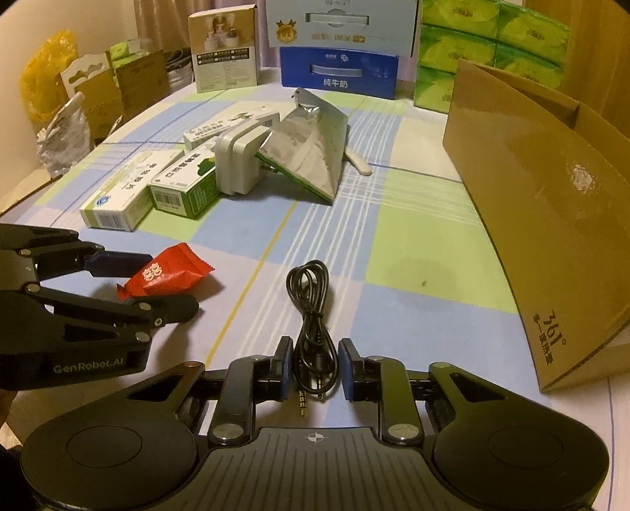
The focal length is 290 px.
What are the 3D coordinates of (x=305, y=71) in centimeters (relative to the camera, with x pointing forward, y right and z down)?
(49.5, -1.7, -35.2)

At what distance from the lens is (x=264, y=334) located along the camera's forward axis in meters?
0.174

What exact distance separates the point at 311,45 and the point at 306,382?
1.802 feet

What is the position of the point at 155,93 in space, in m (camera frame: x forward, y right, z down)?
(1.087, -0.723, -0.757)

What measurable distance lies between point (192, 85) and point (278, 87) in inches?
9.24

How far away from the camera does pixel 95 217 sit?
0.235 metres

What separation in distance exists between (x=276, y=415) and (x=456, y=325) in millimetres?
126

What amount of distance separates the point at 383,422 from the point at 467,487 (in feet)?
0.086

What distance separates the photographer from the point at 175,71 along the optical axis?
1.174 m

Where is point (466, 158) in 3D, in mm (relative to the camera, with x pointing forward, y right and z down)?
(284, 163, -107)

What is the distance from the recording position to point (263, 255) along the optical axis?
221 mm

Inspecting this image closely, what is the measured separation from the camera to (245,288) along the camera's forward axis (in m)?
0.199

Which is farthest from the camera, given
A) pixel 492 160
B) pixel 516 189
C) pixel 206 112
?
pixel 206 112

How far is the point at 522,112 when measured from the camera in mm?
165

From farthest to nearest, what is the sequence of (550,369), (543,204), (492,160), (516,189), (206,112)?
(206,112) → (492,160) → (516,189) → (543,204) → (550,369)

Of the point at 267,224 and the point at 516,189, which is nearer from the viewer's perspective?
the point at 516,189

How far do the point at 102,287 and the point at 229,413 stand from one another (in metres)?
0.202

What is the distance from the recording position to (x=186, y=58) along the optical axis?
118.8cm

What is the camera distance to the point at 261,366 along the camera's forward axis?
96 mm

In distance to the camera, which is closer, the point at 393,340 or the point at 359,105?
the point at 393,340

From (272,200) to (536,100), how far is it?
1.199 ft

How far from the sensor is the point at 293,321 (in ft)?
0.594
